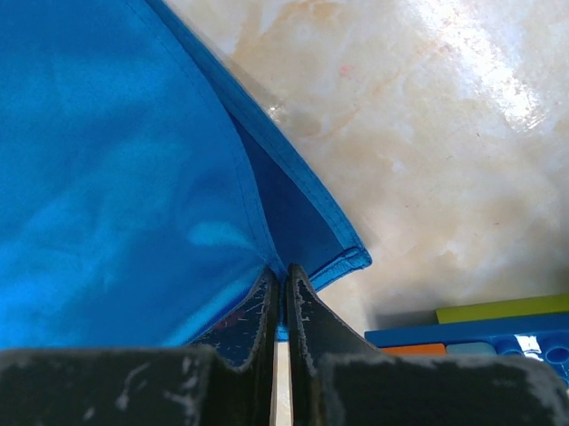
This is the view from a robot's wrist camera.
Give the depth of the spot at (37, 75) relative to the camera. -> 6.1 inches.
Where along the depth axis is the napkin near (64, 159), counting from the camera? -> 6.8 inches.
Which one is farther, camera-wise: the spot at (222, 333) or the spot at (265, 38)? -> The spot at (265, 38).
The spot at (49, 333): how much farther than the spot at (66, 122)? -> 2.5 inches.
In this picture, how far from the camera is the spot at (2, 282)? -> 8.4 inches.
camera to the spot at (289, 222) distance pls -> 6.4 inches.
Straight-line distance, the spot at (49, 333) to the napkin near (64, 159)? -> 4.5 inches.
Straight-line distance, the spot at (2, 282) to the spot at (289, 222)? -> 6.6 inches.
